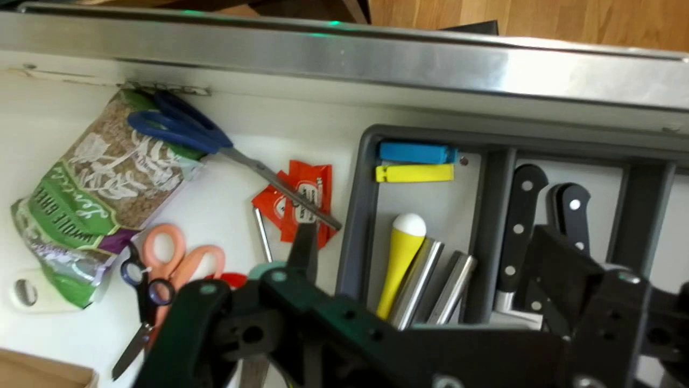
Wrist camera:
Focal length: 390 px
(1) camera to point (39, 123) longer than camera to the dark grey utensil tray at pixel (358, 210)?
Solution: Yep
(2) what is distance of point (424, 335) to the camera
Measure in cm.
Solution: 9.2
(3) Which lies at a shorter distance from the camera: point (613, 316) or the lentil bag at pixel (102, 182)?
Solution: point (613, 316)
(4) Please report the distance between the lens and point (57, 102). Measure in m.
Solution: 0.396
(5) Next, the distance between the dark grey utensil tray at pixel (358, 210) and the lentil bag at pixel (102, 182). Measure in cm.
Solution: 22.4
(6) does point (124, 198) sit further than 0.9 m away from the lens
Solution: Nope
